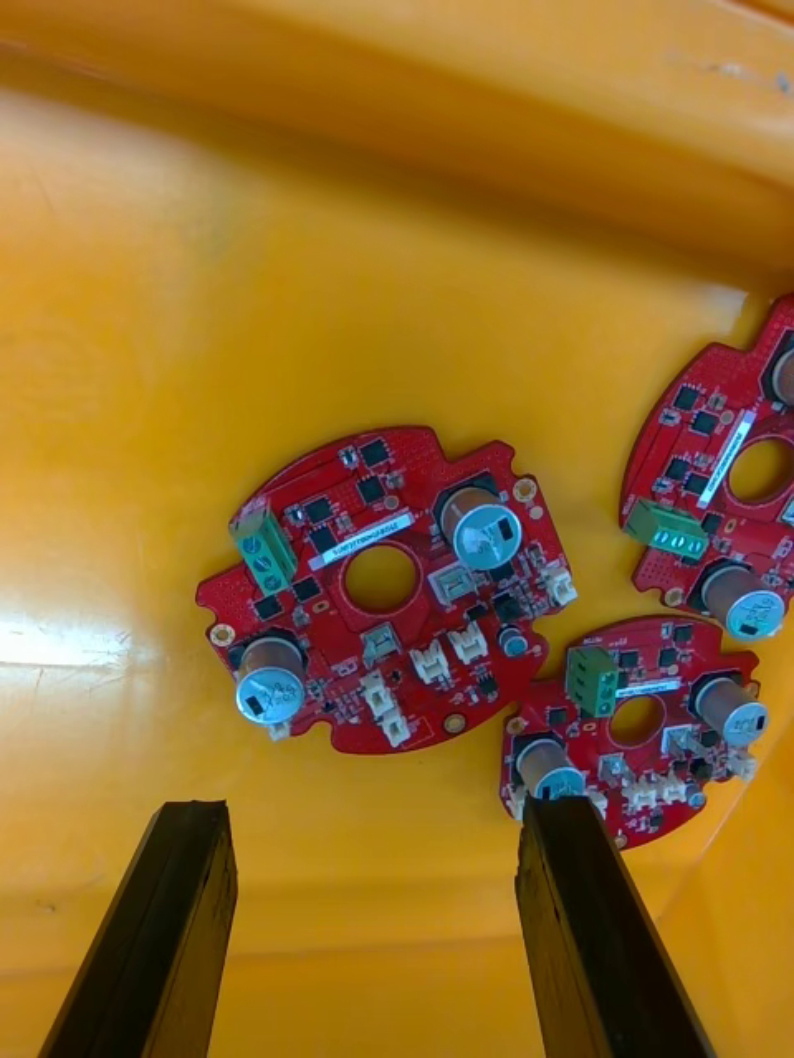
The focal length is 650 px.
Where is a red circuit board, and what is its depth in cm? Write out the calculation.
Position in the image: (412, 475)
Edge pixels: (224, 663), (552, 520)
Size in pixels = √((552 - 224)² + (663 - 520)²) = 358 px
True size ≈ 9.4 cm
Depth = focal length · true size / size in pixels = 650 · 9.4 / 358 = 17.1 cm
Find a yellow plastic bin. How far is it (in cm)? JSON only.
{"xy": [191, 258], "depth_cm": 13.1}
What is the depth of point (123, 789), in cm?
19.2
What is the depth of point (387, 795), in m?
0.216
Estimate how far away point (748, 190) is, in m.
0.092
